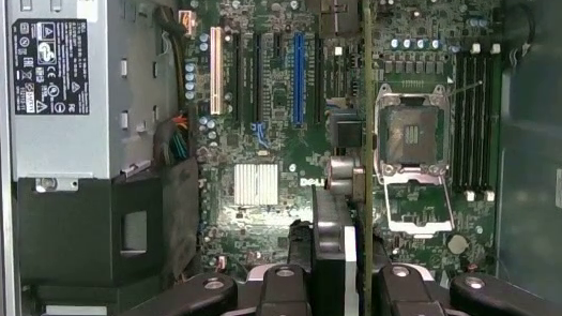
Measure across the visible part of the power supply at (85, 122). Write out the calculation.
Actual size ≈ 15.0 cm
Endpoints: (11, 128), (188, 114)
Apparent size = √((188 - 11)² + (128 - 114)²) = 178 px
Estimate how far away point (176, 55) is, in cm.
41.4
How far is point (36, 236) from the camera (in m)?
0.285
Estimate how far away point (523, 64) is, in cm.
38.8
